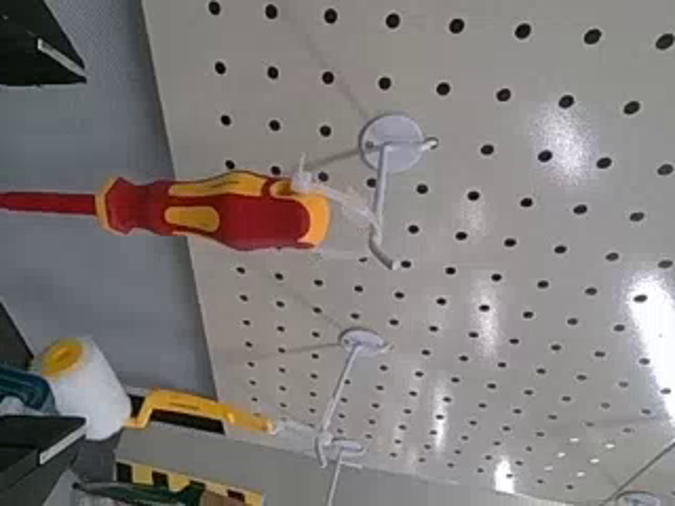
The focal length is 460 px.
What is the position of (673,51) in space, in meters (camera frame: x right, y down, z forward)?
(0.144, -0.087, 0.206)

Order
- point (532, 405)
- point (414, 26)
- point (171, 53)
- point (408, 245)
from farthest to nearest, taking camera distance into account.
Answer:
point (532, 405) > point (408, 245) > point (171, 53) > point (414, 26)

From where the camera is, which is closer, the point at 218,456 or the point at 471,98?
the point at 471,98

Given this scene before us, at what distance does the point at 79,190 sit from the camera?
34.9 cm

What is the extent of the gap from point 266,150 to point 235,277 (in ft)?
0.367

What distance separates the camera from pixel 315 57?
22.8 cm

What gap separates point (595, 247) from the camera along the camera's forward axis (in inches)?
10.82

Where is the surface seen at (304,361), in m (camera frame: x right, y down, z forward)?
(-0.029, 0.094, 0.392)

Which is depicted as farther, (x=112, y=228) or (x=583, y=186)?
(x=583, y=186)

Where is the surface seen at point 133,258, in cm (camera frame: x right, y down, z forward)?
(-17.8, 0.5, 38.9)

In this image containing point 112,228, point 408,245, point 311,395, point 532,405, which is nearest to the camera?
point 112,228

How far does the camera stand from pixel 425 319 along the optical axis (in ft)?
1.098

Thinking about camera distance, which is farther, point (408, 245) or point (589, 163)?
point (408, 245)

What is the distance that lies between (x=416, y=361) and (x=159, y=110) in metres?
0.265

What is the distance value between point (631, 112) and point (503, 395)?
0.783 ft

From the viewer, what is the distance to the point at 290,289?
0.338 metres

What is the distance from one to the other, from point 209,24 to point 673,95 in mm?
220

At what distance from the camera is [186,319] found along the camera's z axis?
0.432 metres

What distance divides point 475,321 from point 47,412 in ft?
0.866

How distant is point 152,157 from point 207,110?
86 mm

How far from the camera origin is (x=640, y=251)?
0.272 meters

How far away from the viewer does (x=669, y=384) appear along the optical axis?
0.341m

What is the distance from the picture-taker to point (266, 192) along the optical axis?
0.172m
